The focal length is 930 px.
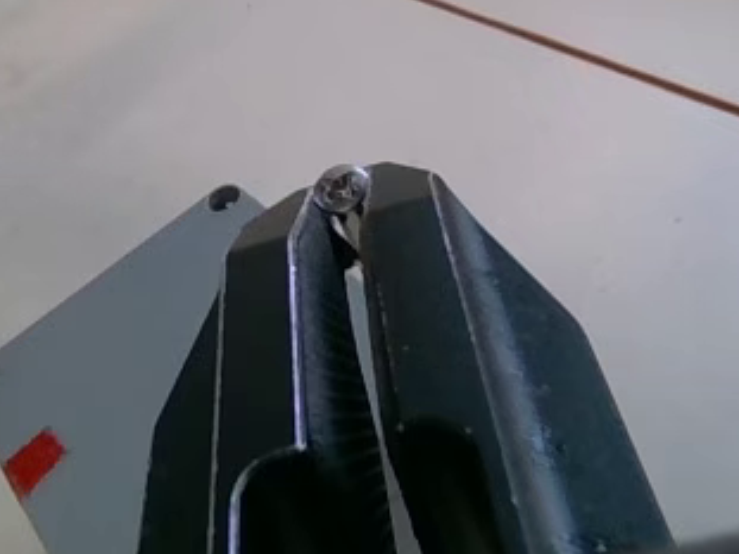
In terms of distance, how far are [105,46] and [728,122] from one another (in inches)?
7.89

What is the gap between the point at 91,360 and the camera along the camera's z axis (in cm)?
15.0

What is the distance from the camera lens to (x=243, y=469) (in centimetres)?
6.6

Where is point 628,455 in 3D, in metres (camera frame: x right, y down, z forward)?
(0.018, 0.012, 0.068)

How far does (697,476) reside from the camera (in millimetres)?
166

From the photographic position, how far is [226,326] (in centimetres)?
7.6

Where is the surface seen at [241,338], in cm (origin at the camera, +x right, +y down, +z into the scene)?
(-1.0, 0.5, 7.5)

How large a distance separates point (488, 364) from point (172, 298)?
0.09 meters

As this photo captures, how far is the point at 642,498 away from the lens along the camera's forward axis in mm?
66

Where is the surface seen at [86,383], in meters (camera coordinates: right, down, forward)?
(-0.045, 0.017, 0.147)

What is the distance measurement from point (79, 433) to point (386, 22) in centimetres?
18.3

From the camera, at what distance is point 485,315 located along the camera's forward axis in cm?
7.0

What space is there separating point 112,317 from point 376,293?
0.09 meters

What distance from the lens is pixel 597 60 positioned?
25.1 centimetres

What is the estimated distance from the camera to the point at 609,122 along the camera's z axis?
9.12 inches

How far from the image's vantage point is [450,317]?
0.07 m
